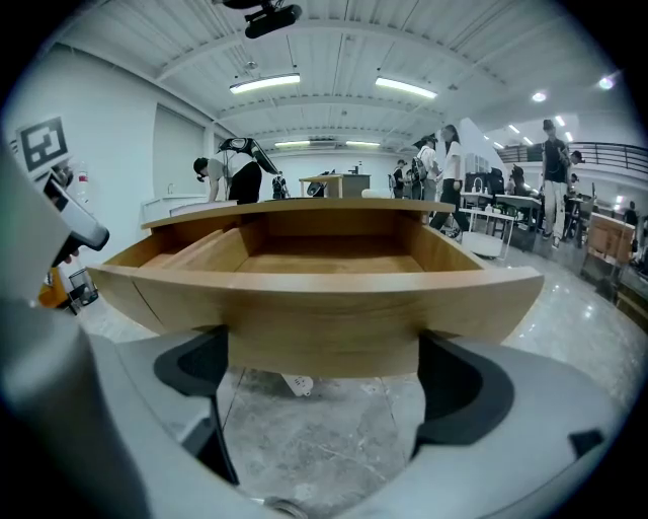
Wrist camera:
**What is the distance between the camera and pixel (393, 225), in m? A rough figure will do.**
0.36 metres

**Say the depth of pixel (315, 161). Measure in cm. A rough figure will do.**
533 centimetres

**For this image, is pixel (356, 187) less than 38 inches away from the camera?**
no

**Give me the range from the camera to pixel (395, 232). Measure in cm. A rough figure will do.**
35 centimetres

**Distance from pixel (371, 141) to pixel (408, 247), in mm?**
6033 millimetres

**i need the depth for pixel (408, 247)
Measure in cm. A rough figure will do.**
28 centimetres

